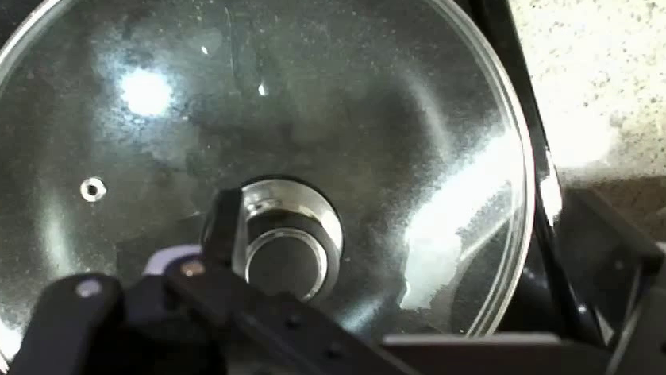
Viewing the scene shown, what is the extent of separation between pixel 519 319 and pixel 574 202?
0.285 m

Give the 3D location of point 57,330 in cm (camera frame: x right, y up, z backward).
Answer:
(-4.5, -2.4, -9.4)

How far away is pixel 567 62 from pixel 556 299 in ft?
0.561

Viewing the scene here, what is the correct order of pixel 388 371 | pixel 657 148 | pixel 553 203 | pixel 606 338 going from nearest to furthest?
pixel 388 371
pixel 553 203
pixel 606 338
pixel 657 148

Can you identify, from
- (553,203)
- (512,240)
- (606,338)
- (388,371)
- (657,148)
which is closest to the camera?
(388,371)

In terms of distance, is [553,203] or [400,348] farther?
[553,203]

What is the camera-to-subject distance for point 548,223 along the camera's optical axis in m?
0.396

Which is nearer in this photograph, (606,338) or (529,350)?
(529,350)

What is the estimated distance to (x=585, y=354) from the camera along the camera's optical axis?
0.098 m

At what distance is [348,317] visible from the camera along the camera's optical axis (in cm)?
29.7

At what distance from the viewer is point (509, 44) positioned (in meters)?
0.350

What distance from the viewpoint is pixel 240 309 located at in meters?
0.097

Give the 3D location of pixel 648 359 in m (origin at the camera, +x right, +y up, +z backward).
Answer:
(0.044, -0.024, -0.087)

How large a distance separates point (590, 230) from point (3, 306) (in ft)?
0.747

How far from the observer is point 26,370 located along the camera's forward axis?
0.086m

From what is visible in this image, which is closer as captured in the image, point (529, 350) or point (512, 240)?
point (529, 350)

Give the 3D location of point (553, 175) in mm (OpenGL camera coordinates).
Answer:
(141, 8, -385)

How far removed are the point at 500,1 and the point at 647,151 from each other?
0.213 meters

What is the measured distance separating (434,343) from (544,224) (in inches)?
12.56

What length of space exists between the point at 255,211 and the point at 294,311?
0.153 metres

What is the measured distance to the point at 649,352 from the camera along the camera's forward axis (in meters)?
0.088

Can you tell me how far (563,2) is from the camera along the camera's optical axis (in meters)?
0.421

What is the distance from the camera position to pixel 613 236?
0.456 ft
